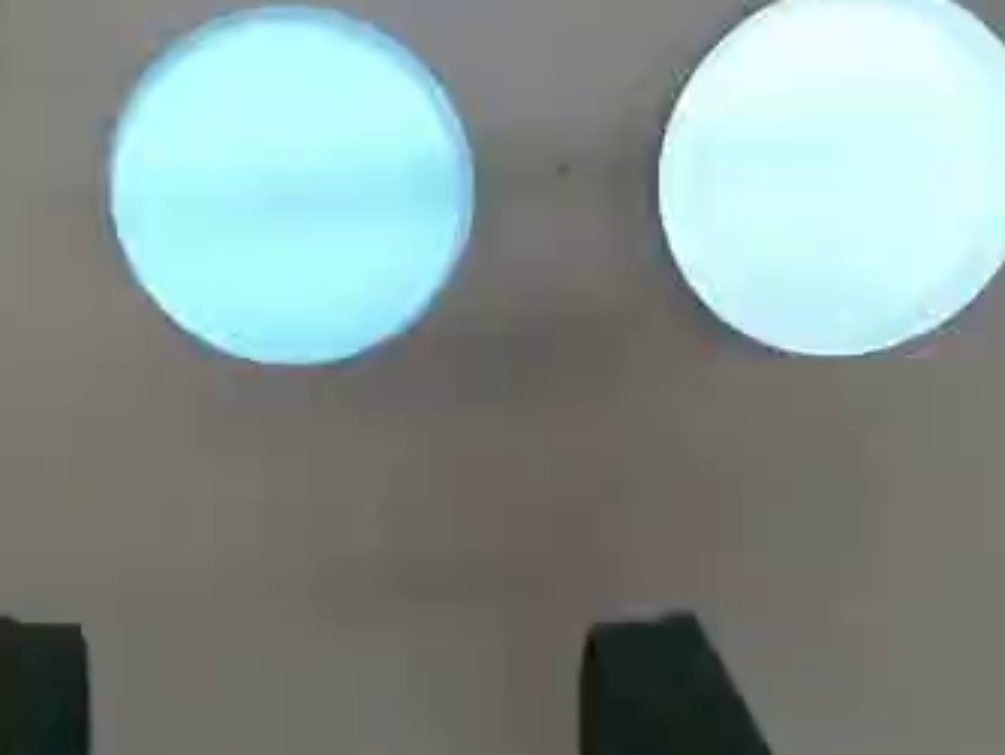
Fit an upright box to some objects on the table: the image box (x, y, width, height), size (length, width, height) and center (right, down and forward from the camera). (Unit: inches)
1. white plate: [108, 9, 364, 355]; [6.7, 6.6, 1.2]; [-4.0, -3.6, 22.0] in

